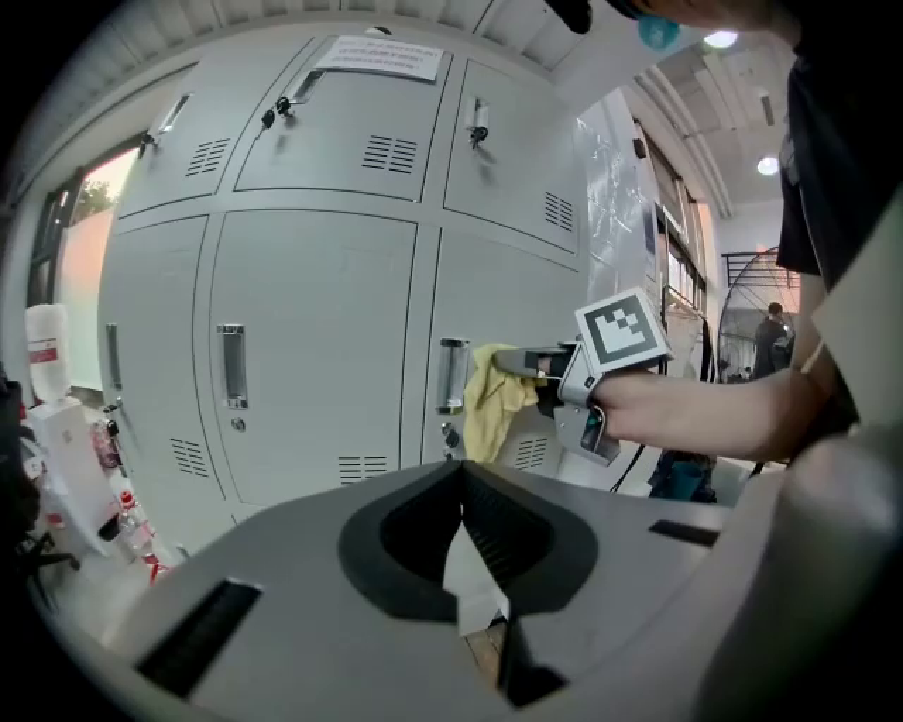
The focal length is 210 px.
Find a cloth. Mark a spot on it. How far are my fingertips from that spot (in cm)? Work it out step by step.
Where the fingertips would meet: pixel (470, 456), depth ≈ 11.0 cm
Cloth: pixel (493, 401), depth ≈ 27.8 cm
Forward = object depth − fingertip depth = 27.8 − 11.0 = 16.8 cm
Right of the fingertips ≈ 4.2 cm
Down from the fingertips ≈ 0.3 cm
Straight-line distance = √(forward² + right² + down²) = √(16.8² + 4.2² + 0.3²) = 17.3 cm
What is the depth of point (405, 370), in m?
0.269
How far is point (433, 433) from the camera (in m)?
0.295
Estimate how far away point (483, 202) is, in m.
0.271
